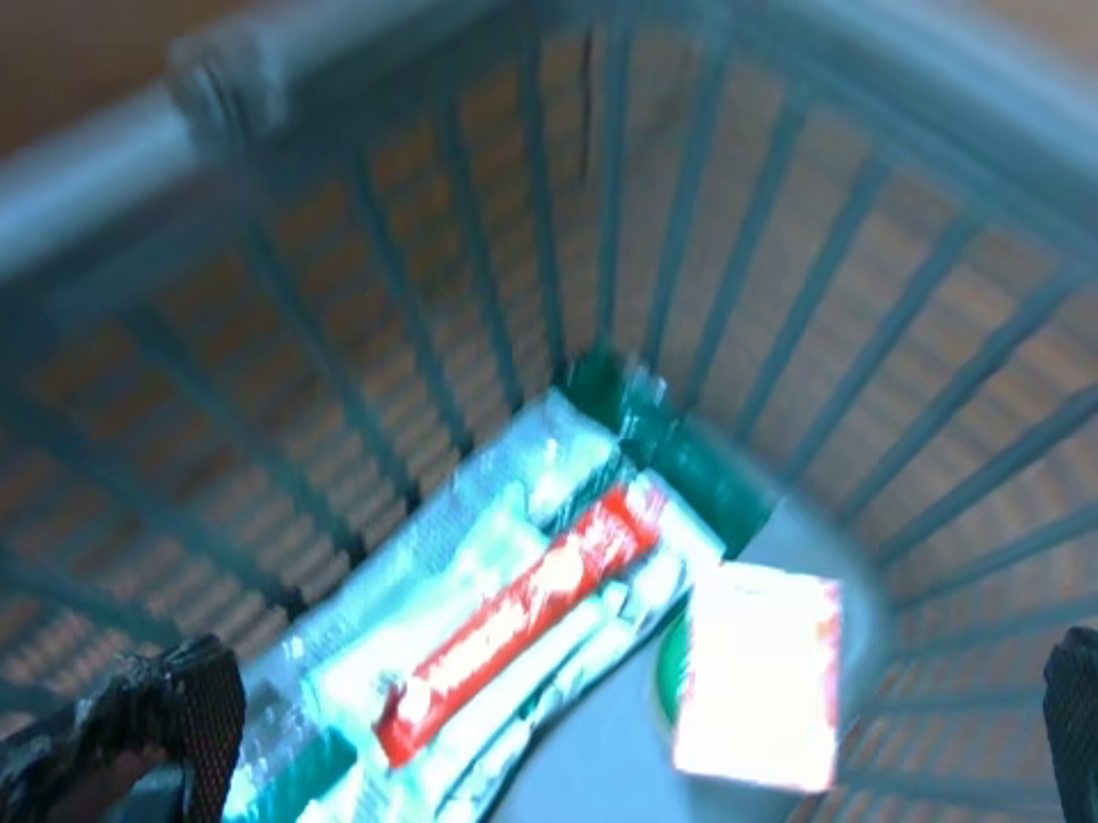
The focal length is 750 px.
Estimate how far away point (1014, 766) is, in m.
0.231
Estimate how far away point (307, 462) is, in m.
0.289
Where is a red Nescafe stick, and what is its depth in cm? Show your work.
Pixel: (609, 538)
Opposite edges: (377, 740), (660, 493)
Apparent size = sqrt((660 - 377)^2 + (740 - 493)^2) = 376 px
Real size ≈ 17.5 cm
Depth = focal length * real size / apparent size = 750 * 17.5 / 376 = 34.9 cm
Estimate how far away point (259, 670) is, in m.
0.332
